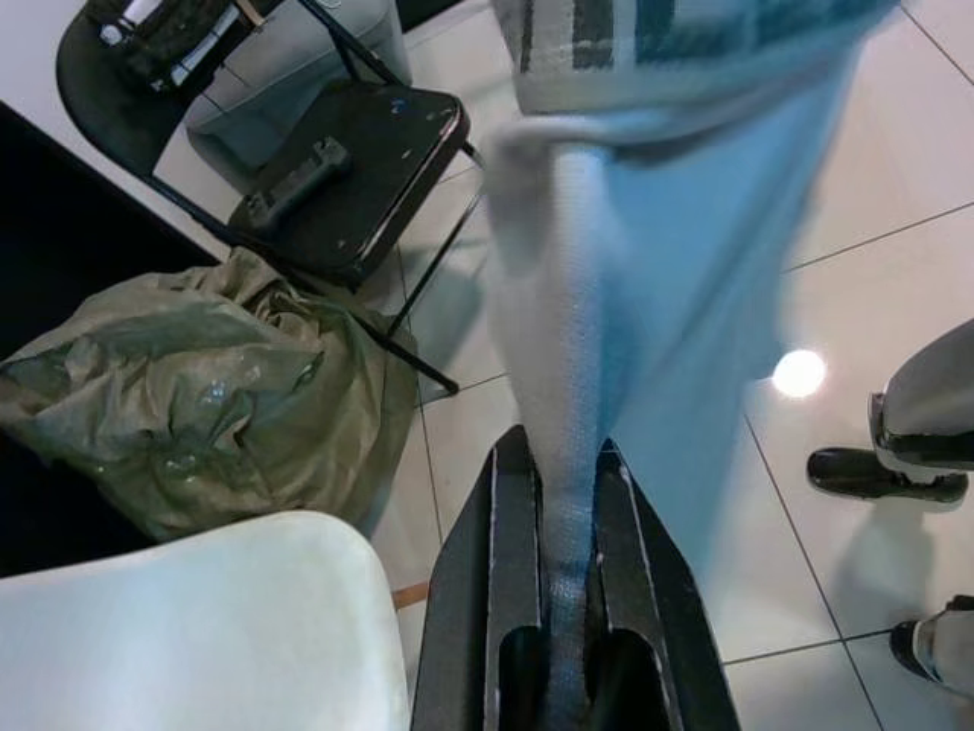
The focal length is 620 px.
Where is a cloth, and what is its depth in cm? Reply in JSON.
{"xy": [218, 396], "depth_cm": 87.9}
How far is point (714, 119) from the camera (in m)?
0.099
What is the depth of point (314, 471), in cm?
103.5
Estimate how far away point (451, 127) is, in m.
1.020
